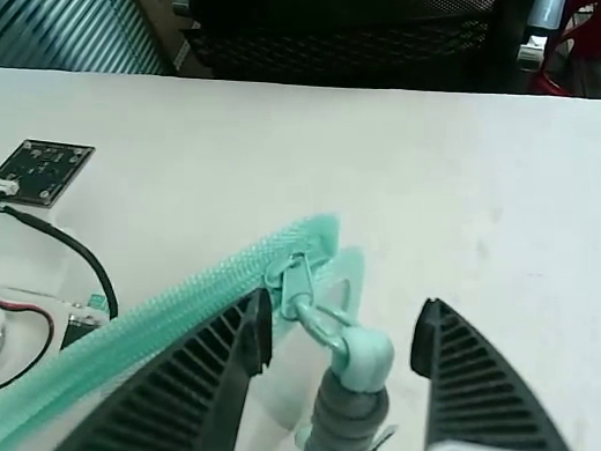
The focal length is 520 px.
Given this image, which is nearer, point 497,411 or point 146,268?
point 497,411

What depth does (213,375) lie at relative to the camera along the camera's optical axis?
0.10 meters

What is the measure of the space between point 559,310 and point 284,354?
17.0 centimetres

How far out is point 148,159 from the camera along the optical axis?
406 millimetres

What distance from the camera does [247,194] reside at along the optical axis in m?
0.38

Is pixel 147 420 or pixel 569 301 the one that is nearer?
pixel 147 420

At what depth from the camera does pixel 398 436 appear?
0.29 meters

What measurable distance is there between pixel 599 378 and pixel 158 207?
305mm

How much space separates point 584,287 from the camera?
32.0 cm

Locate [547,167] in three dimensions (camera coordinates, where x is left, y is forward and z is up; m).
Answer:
(-0.173, 0.364, 0.041)

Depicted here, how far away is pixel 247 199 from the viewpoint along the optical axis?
37.8cm

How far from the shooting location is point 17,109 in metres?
0.45

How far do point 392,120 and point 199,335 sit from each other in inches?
12.37

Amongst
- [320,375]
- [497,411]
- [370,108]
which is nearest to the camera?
[497,411]

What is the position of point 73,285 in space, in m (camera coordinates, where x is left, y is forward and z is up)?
(0.156, 0.361, -0.041)

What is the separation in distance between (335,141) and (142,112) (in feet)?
0.53

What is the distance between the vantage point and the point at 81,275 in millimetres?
364

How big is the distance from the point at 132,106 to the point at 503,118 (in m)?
0.29

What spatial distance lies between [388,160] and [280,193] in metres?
0.08

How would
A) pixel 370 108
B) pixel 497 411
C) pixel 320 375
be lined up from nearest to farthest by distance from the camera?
1. pixel 497 411
2. pixel 320 375
3. pixel 370 108

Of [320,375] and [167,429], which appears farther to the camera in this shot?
[320,375]

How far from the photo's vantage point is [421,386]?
0.30 meters

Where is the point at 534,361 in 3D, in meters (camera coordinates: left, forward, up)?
(-0.137, 0.302, -0.079)
